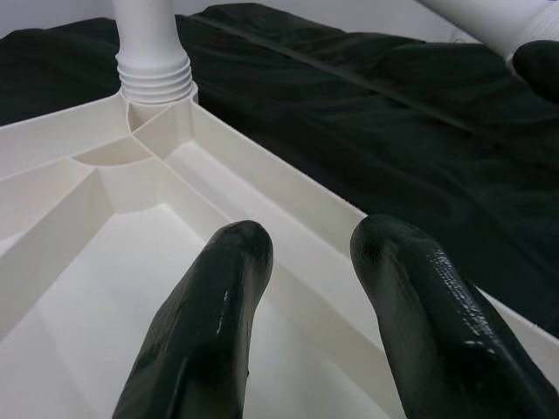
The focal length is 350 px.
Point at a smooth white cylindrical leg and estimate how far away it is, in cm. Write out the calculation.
Position in the image: (154, 63)
Edge pixels: (117, 55), (180, 45)
Apparent size = √((180 − 117)² + (55 − 45)²) = 64 px
Physical size ≈ 4.1 cm
Depth = focal length × physical size ÷ apparent size = 350 × 4.1 ÷ 64 = 22.4 cm
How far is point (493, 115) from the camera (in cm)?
32.6
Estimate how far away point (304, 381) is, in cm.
13.7
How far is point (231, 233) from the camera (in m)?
0.09
